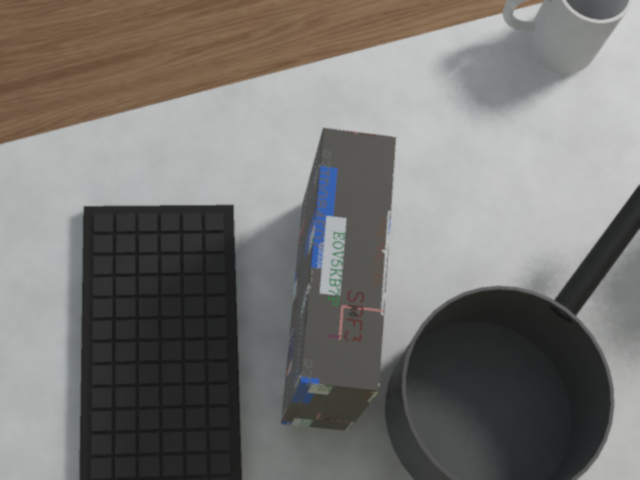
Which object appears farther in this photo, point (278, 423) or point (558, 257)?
point (558, 257)

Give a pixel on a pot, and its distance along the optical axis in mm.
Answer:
(509, 379), 1000 mm

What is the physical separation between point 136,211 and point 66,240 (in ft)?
0.21

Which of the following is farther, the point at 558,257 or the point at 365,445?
the point at 558,257

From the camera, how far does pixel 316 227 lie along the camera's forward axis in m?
0.86

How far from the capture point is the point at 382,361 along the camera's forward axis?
1.00m

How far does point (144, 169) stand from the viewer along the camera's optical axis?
1.03 metres

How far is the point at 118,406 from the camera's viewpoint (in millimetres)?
941

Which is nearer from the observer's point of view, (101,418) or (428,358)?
(101,418)

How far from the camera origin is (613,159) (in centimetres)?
108.6

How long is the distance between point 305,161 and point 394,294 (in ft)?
0.48

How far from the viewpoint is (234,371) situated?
0.96 m

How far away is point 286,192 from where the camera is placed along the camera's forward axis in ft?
3.40

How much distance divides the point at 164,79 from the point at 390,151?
1.12 metres

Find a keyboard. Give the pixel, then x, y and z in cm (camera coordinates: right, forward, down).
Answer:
[159,344], at (-13.4, 96.5, 8.7)

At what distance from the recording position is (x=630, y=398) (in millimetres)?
1010

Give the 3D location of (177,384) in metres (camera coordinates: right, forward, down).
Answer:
(-0.118, 0.955, 0.120)

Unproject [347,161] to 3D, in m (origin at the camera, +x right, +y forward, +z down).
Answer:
(0.021, 0.876, -0.060)

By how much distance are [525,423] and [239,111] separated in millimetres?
378
